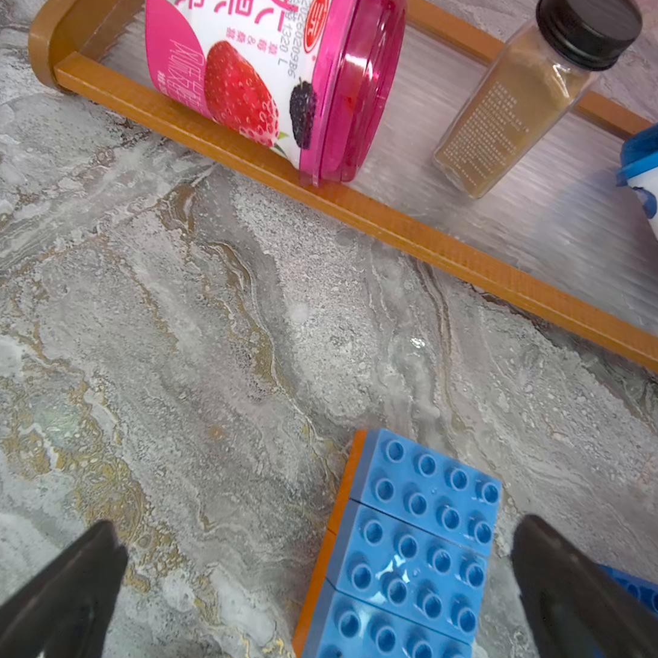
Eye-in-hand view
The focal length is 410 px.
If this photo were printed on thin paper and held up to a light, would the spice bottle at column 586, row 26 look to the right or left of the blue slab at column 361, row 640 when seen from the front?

right

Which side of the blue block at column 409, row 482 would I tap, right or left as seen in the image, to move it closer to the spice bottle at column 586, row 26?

left

